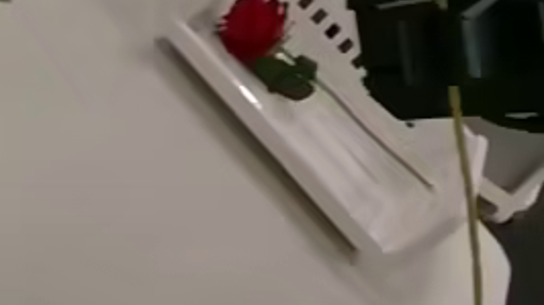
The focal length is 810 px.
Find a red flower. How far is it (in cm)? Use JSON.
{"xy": [250, 29], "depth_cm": 88.0}
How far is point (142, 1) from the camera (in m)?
0.854
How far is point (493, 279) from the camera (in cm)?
104.5
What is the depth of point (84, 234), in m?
0.560
